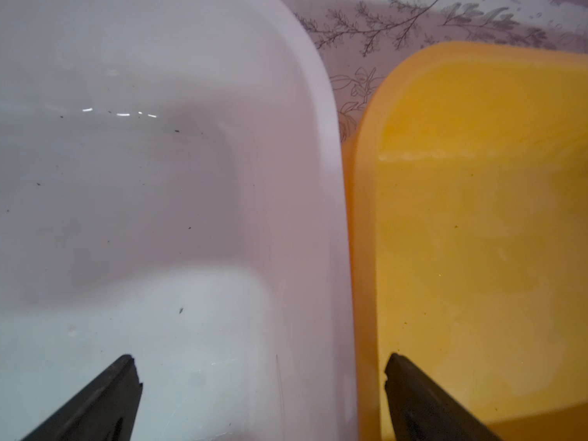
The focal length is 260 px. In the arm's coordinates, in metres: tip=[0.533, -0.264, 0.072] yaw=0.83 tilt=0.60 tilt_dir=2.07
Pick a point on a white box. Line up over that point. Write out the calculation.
White box: at (322, 136)
Where the gripper would land: (247, 321)
Offset right in the image ≈ 0.014 m
Offset up in the image ≈ 0.072 m
Image right, in the arm's axes = (cos(yaw), sin(yaw)) = (cos(0.83), sin(0.83)) = (0.675, 0.738)
Image up, in the arm's axes = (-sin(yaw), cos(yaw)) = (-0.738, 0.675)
Move = offset right × image right + offset up × image up = 0.014 × (0.675, 0.738) + 0.072 × (-0.738, 0.675) = (-0.044, 0.059) m
New position = tip + move = (0.533, -0.264) + (-0.044, 0.059) = (0.489, -0.205) m
Distance to move = √((-0.044)² + 0.059²) = 0.074 m
Lined up to begin with (within 0.02 m)? 0.074 ≥ 0.02, so no
